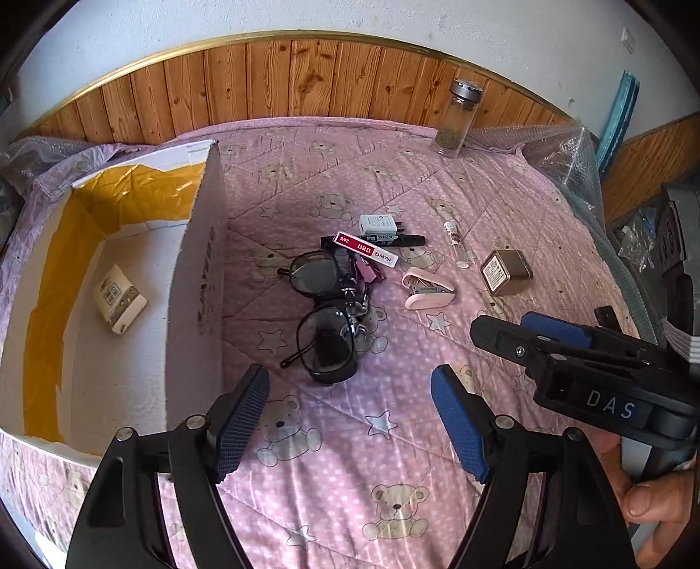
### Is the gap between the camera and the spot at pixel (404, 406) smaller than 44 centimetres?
yes

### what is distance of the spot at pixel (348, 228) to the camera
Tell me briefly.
About 34.4 centimetres.

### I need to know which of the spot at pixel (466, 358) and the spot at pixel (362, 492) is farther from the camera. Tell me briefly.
Probably the spot at pixel (466, 358).

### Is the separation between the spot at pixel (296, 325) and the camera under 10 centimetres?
no

